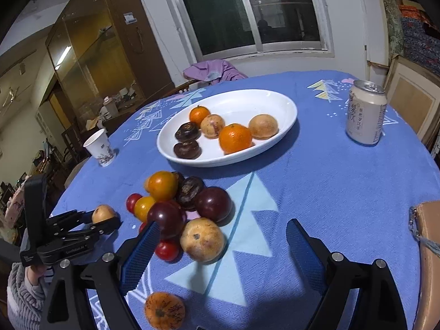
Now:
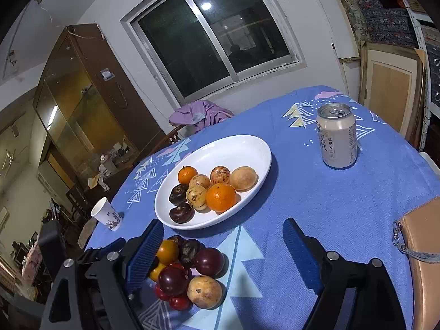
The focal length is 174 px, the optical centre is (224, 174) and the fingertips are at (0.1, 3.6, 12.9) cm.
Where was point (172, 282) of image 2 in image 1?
[164, 221]
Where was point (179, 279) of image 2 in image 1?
[174, 219]
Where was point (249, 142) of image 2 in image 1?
[273, 96]
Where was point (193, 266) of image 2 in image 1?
[192, 208]
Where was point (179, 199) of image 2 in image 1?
[187, 136]
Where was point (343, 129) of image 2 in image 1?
[375, 104]
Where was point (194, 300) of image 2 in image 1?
[189, 247]
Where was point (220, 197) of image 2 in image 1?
[234, 136]
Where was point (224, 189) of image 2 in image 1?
[240, 129]
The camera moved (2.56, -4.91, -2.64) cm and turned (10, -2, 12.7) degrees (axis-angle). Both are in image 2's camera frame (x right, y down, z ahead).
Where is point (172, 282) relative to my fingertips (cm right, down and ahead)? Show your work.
Same point in image 1: (164, 221)
Lens distortion: too large to triangulate
Depth ≈ 16.9 cm
Right of the camera ≈ -6.1 cm
Down from the camera ≈ 12.8 cm
From the fingertips = (right, down, depth) - fingertips = (-6.1, 12.8, 16.9) - (0.1, 3.6, 12.9) = (-6.2, 9.2, 4.0) cm
Would closing now pinch that exact spot? no
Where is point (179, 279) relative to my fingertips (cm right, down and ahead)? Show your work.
Same point in image 1: (174, 219)
Lens distortion: too large to triangulate
Depth ≈ 17.4 cm
Right of the camera ≈ -5.3 cm
Down from the camera ≈ 12.5 cm
From the fingertips = (right, down, depth) - fingertips = (-5.3, 12.5, 17.4) - (0.1, 3.6, 12.9) = (-5.4, 8.9, 4.5) cm
Would closing now pinch that exact spot? no
